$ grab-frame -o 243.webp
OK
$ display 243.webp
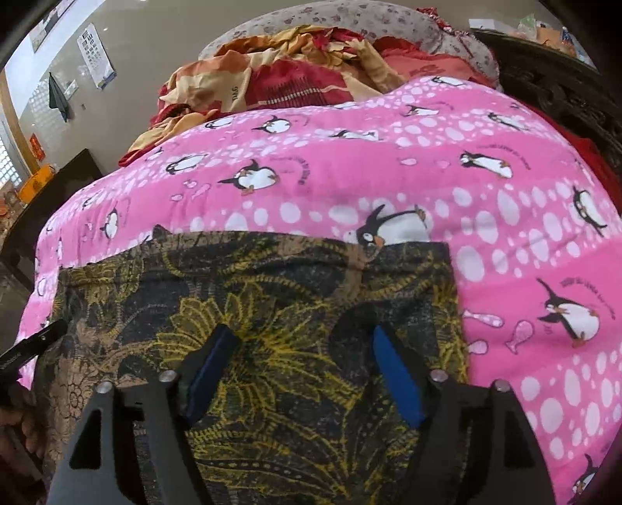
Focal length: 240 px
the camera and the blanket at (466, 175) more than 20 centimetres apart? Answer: No.
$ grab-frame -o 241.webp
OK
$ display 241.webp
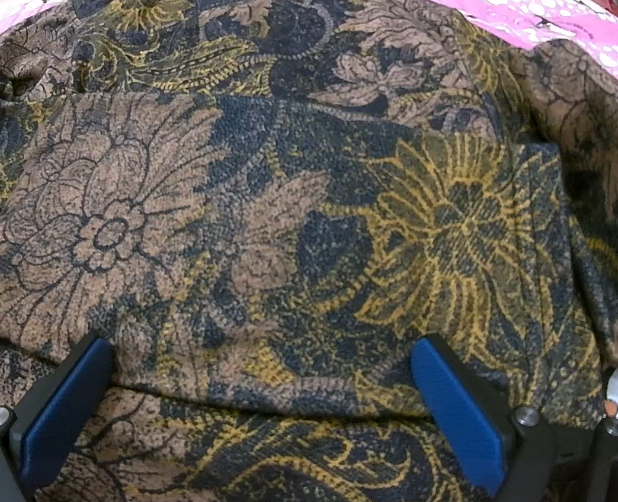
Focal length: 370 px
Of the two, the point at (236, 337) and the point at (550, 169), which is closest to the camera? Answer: The point at (236, 337).
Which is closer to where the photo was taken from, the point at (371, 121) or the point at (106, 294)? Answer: The point at (106, 294).
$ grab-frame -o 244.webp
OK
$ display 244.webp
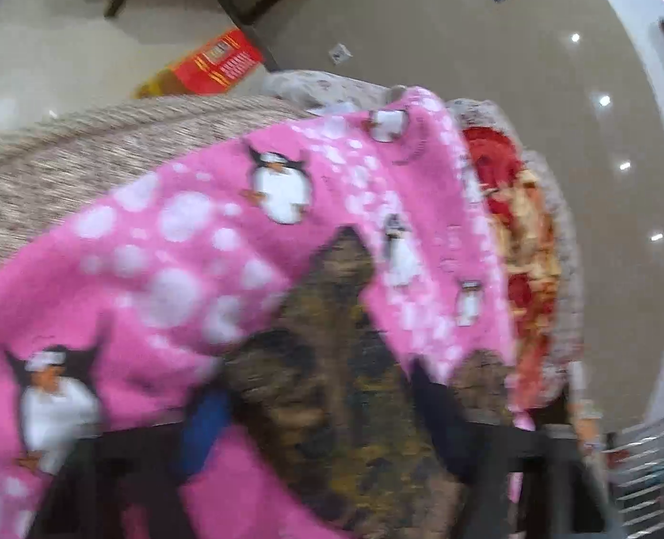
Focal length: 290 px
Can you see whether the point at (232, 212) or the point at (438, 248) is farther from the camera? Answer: The point at (438, 248).
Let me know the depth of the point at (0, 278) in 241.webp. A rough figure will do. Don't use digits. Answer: Eleven centimetres.
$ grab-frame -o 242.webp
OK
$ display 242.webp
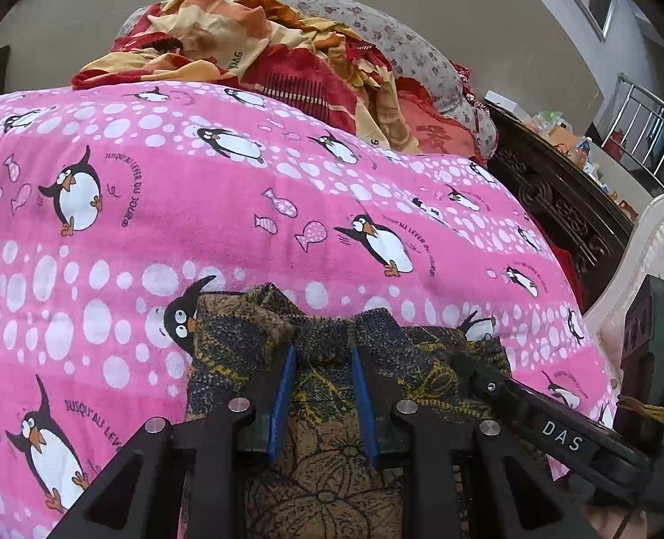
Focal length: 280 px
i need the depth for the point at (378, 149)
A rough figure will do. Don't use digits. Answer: Thirty-four centimetres.
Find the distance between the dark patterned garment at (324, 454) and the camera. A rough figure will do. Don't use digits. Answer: Nine centimetres.
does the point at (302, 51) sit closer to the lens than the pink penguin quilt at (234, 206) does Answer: No.
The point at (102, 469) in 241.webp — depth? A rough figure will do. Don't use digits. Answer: Eight centimetres.
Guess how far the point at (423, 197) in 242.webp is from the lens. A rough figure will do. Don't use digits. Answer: Twenty-eight centimetres.
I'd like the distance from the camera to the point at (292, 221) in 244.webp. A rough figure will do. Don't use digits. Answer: Eleven centimetres.
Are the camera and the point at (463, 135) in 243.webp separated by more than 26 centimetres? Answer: No.
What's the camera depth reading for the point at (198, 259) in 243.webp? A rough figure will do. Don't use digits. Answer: Fourteen centimetres.
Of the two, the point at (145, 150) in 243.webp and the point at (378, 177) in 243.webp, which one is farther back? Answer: The point at (145, 150) in 243.webp.
